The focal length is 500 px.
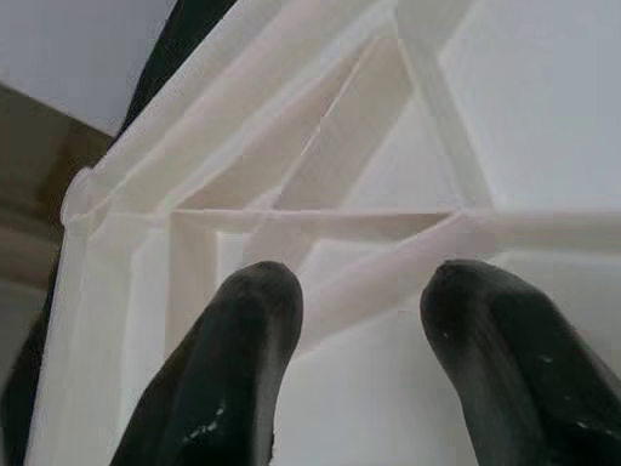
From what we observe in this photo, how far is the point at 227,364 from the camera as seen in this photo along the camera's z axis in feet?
0.212

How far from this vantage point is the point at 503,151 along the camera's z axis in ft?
0.566

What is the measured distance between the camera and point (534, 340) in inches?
2.56

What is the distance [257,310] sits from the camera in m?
0.076

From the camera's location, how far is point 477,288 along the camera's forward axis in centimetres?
8.0

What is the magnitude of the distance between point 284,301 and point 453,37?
17.5 centimetres

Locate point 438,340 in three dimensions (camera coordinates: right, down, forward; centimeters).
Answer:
(2.6, 2.2, 9.7)

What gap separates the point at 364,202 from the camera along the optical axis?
21.1 centimetres

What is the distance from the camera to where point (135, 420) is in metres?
0.064

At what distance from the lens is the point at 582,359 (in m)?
0.062

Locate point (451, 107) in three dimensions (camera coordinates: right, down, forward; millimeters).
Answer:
(58, -51, 198)

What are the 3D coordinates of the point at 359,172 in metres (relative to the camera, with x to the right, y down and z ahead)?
(0.022, -0.026, 0.217)

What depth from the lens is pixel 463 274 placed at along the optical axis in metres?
0.087

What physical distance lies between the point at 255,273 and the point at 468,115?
135mm
